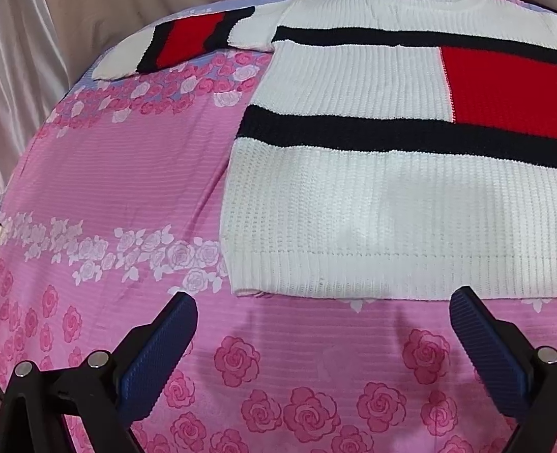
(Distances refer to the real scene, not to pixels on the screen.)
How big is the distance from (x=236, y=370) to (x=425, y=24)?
48.6 centimetres

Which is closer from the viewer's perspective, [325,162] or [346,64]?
[325,162]

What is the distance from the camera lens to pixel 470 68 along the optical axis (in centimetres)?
28.4

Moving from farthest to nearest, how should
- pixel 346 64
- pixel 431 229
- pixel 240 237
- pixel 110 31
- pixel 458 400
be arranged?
pixel 110 31 → pixel 346 64 → pixel 240 237 → pixel 431 229 → pixel 458 400

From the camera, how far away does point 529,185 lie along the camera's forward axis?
0.657 feet

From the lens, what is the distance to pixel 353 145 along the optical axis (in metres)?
0.264

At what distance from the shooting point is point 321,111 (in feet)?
0.964

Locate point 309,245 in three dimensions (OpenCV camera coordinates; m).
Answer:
(0.022, 0.014, 0.231)

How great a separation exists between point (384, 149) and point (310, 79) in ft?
0.442

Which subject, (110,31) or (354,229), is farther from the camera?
(110,31)

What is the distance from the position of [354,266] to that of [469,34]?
38.2cm

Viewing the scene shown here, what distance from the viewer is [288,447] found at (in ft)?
0.586

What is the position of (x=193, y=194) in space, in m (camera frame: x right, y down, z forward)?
(-0.084, -0.030, 0.299)

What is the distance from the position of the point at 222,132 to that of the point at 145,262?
160 millimetres

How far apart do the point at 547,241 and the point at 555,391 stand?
7.79 inches

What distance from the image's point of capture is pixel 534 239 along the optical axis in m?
0.181

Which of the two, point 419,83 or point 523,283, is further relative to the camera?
point 419,83

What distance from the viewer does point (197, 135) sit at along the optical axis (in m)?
0.341

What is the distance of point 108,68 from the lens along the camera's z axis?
491 millimetres

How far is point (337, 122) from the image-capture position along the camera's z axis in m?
0.282

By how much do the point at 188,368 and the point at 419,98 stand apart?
0.327 meters

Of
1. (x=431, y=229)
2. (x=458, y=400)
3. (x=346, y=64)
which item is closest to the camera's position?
(x=458, y=400)

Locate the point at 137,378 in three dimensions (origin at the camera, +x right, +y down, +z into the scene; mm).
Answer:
(-39, 41, 72)
